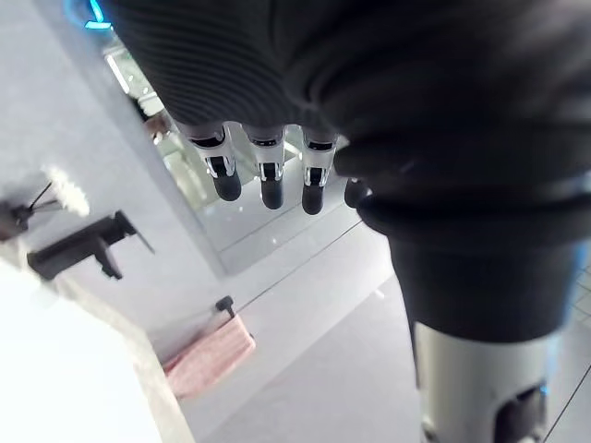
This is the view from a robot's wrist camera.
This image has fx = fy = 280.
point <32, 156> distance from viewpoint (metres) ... 0.424
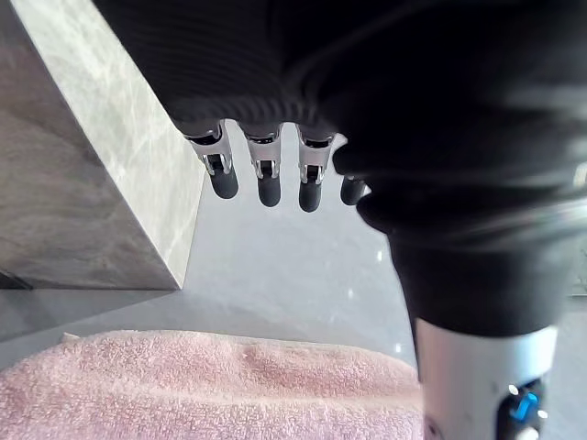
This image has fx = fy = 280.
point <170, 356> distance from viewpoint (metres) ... 0.208
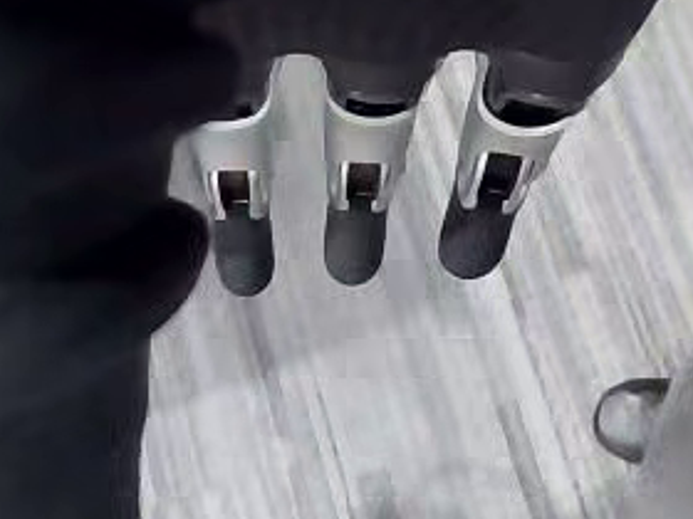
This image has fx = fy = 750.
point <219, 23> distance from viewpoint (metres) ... 0.066
